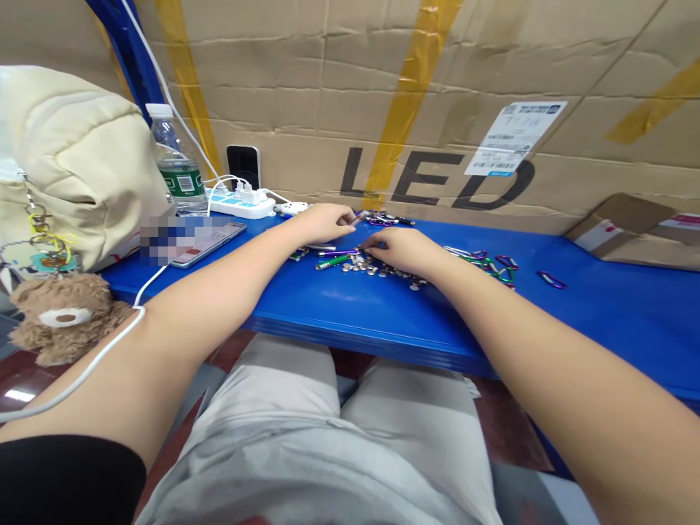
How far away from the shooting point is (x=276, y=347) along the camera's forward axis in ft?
1.464

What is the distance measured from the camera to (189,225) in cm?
33.8

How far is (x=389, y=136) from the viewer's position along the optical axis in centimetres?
43.3

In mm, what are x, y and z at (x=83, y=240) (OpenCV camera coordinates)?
(-274, -30, 182)

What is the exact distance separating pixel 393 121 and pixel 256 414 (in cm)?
66.0

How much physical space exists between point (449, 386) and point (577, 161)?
555 millimetres

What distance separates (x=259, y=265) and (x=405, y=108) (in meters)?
0.413

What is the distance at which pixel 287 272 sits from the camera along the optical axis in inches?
12.29

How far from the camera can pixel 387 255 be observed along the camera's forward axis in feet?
1.079

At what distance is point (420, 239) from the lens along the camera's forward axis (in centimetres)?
30.5

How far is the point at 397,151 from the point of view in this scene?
453mm

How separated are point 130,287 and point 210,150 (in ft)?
1.319

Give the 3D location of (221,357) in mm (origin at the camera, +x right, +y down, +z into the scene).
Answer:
(-533, 528, 860)

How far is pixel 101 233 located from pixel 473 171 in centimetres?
58.2

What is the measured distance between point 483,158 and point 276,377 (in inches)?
24.20

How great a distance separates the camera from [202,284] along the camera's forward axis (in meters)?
0.185

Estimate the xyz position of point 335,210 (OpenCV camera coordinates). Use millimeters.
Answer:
(-22, -94, 318)

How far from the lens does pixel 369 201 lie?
53.4 centimetres
